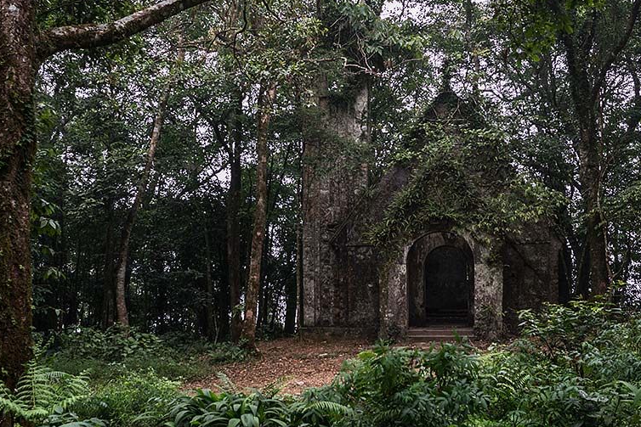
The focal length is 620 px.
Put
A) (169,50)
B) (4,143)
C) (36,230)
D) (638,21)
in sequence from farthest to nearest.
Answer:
(638,21) > (169,50) > (36,230) > (4,143)

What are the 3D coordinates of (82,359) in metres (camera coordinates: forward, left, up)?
(13.16, 4.90, -2.99)

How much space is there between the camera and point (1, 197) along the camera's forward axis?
4.33 meters

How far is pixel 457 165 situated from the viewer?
15340 millimetres

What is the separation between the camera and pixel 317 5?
1642cm

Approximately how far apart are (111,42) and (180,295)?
18.5 metres

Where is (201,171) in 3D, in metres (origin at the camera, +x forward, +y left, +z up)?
(20.53, 3.92, 1.42)

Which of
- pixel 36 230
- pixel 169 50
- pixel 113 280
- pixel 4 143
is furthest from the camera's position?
pixel 113 280

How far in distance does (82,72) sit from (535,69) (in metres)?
12.8

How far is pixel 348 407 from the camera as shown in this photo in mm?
5047

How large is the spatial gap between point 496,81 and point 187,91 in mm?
9472

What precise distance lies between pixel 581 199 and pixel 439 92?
5.12 m

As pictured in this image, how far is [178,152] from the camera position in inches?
738

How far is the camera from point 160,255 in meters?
22.0

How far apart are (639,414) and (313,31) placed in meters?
11.0

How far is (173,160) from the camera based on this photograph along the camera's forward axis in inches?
746

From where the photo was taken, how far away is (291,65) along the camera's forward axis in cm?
1181

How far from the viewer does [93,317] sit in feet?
72.7

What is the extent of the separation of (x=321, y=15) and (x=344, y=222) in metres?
5.98

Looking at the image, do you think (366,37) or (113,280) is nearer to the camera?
(366,37)

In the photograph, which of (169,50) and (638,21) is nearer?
(169,50)

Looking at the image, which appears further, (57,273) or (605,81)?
(605,81)

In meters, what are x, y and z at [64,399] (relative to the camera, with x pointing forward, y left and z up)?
(3.85, 1.53, -1.11)
